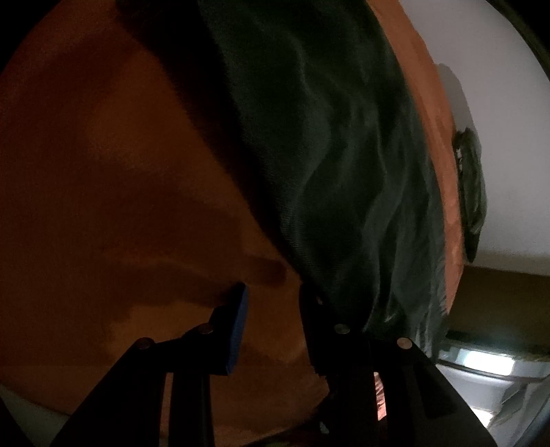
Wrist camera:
The distance from the camera to the spot at pixel <452, 204> is 49.3 cm.
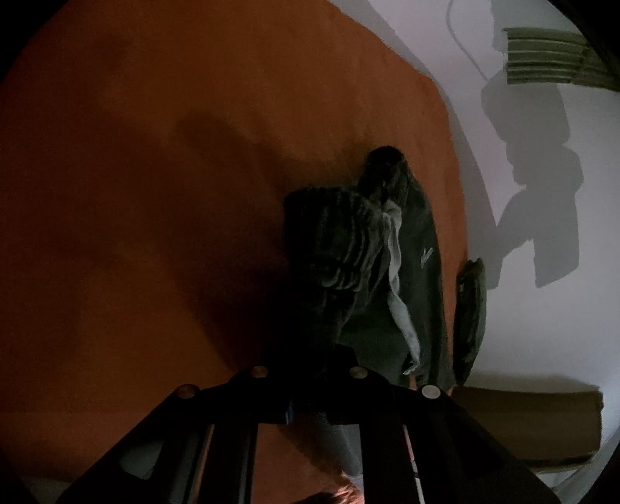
The distance from the camera to the spot at pixel <503, 255> is 101.2 cm.
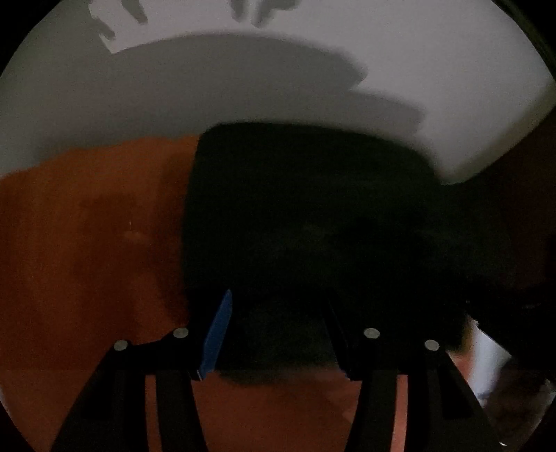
The distance from the camera to the spot at pixel <203, 70> is 30.3 cm.
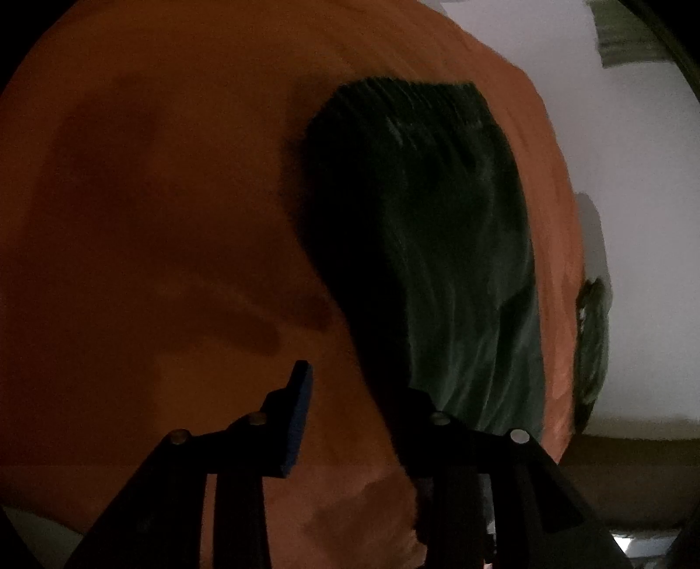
The distance from the camera to the spot at pixel <574, 328> is 61.3 cm.
